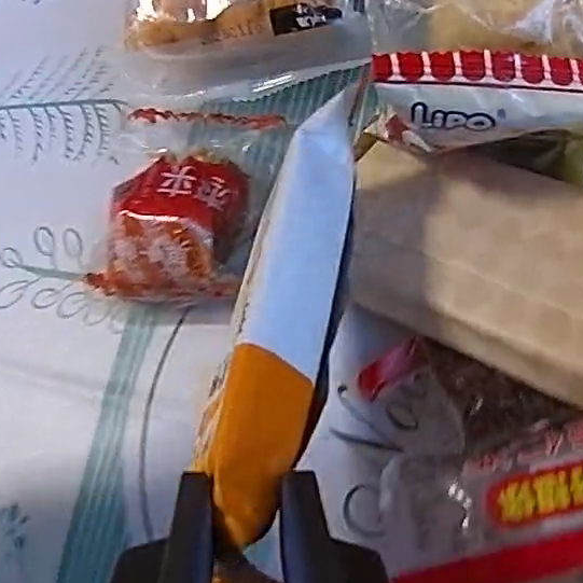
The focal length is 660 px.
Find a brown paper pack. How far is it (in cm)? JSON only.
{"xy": [523, 279], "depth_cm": 16.4}
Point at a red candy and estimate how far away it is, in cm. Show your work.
Position in the image: (166, 225)
Endpoints: (158, 299), (179, 157)
Apparent size = sqrt((179 - 158)**2 + (299 - 157)**2) = 144 px
Physical size ~ 4.7 cm
Distance from the camera = focal length * physical size / apparent size = 660 * 4.7 / 144 = 21.5 cm
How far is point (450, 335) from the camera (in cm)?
17.3
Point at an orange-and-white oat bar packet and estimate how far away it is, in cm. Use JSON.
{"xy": [291, 279], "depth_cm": 13.1}
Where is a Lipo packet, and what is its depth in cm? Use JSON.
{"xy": [501, 96], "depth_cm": 13.9}
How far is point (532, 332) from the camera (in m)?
0.16
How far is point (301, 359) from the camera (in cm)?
12.6
